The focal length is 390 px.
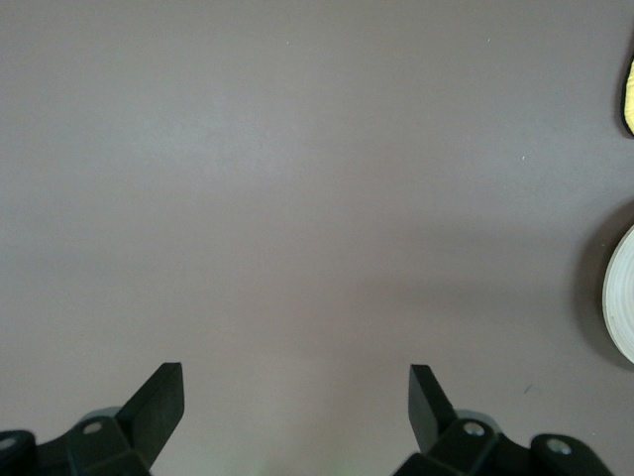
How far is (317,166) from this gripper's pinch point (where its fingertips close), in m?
0.471

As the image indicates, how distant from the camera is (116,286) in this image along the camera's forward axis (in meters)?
0.648

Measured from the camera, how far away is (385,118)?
1.915ft

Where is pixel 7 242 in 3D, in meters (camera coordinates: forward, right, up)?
(0.646, -0.531, 0.000)

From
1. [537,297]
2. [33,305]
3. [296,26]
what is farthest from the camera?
[33,305]

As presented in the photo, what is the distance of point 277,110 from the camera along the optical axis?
59.0cm

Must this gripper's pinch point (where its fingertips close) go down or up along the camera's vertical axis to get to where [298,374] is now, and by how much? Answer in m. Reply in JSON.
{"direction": "down", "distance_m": 0.164}

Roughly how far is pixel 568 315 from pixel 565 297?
31 mm

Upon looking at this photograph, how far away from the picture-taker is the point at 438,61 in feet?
1.863

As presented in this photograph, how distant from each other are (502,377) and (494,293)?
148 millimetres

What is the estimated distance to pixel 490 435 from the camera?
0.104m

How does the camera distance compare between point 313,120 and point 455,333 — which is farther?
point 455,333

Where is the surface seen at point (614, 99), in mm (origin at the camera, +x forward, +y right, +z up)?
(564, 436, 211)

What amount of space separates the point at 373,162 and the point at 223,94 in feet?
0.836

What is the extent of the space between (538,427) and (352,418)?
0.318 m

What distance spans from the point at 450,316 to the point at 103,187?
605mm

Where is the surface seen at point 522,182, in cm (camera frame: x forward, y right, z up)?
(58.9, 31.3, 9.2)

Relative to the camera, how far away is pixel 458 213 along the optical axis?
0.601 meters

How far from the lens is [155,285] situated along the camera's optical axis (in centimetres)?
64.4

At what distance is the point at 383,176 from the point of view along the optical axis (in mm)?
597

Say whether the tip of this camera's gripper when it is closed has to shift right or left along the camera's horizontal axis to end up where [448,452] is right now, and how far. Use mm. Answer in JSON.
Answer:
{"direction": "right", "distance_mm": 43}

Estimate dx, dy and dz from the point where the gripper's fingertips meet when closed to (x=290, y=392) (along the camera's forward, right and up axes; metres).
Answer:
(0.498, -0.040, -0.197)

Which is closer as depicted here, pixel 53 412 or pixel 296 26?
pixel 296 26

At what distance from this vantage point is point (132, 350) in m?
0.666

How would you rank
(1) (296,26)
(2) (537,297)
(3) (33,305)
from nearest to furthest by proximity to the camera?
(1) (296,26) < (2) (537,297) < (3) (33,305)

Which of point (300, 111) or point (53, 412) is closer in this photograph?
point (300, 111)

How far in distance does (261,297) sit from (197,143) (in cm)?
26.7
